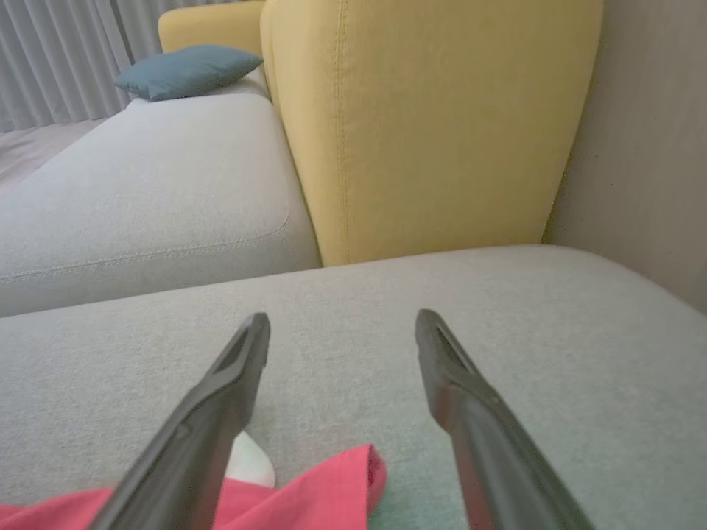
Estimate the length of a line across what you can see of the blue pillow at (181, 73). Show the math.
Physical size ~ 52.7 cm
Opposite edges: (123, 89), (254, 55)
Size in the image = sqrt((254 - 123)**2 + (89 - 55)**2) = 135 px
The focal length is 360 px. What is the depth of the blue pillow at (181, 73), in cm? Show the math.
Depth = focal length * physical size / size in the image = 360 * 52.7 / 135 = 140.5 cm
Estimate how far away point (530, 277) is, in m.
0.324
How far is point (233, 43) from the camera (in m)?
2.243
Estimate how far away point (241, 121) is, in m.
0.950
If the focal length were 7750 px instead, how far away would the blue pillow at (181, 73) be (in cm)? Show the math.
Depth = focal length * physical size / size in the image = 7750 * 52.7 / 135 = 3025.4 cm
